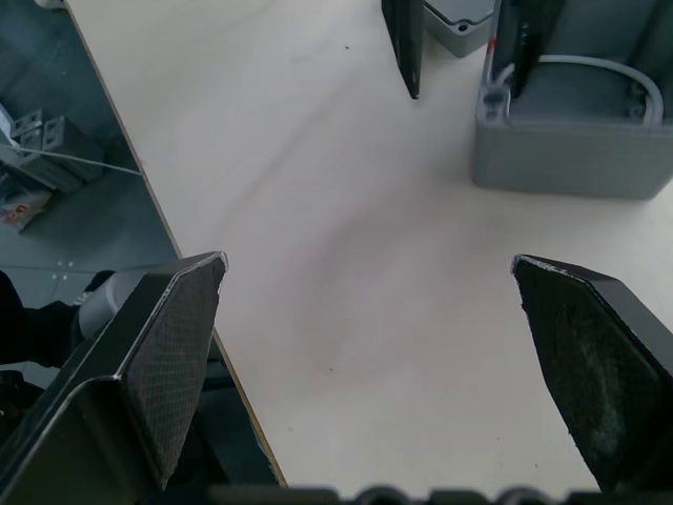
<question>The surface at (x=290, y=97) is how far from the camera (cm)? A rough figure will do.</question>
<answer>24cm</answer>
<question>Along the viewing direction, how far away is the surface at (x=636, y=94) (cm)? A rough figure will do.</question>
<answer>18cm</answer>
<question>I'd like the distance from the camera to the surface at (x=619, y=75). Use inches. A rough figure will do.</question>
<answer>7in</answer>
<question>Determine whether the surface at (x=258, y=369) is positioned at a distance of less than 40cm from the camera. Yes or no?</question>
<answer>yes</answer>
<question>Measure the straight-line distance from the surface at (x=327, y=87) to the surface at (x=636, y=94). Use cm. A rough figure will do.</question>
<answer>15cm</answer>
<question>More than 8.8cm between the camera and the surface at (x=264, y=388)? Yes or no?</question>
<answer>yes</answer>
